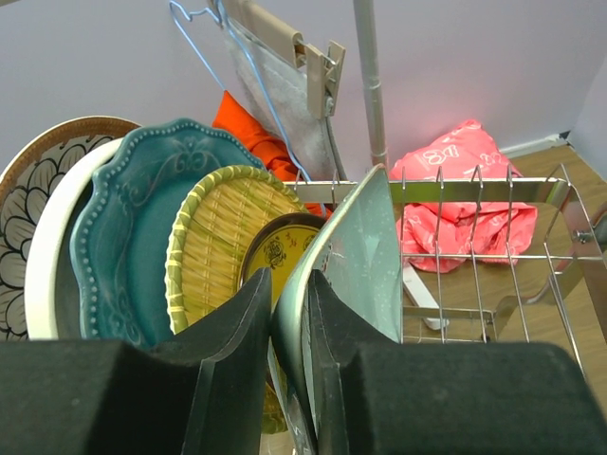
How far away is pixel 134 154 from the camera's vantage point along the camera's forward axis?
0.204 m

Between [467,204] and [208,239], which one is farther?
[467,204]

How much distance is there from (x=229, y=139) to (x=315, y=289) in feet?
0.632

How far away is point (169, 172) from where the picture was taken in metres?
0.233

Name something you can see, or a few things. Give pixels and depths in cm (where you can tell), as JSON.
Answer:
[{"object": "pale aqua plate", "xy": [365, 246], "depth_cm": 23.8}, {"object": "dish rack", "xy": [474, 190]}]

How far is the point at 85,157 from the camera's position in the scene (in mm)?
193

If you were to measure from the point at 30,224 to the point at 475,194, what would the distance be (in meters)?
0.332

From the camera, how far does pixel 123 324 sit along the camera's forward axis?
0.182m

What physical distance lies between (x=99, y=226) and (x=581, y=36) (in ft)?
2.841

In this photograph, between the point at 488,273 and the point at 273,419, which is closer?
the point at 273,419

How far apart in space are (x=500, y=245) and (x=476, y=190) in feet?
1.250

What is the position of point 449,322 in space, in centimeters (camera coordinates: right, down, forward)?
(23.9, 15.1, 61.7)

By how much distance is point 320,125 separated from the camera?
0.320m

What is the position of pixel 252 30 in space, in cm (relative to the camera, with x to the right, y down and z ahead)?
(-5.1, -19.1, 35.0)

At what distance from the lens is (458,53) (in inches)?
25.86

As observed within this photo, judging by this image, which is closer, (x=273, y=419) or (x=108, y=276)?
(x=108, y=276)

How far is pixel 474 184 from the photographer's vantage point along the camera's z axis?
31.9 cm

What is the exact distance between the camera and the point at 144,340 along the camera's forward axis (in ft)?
0.644
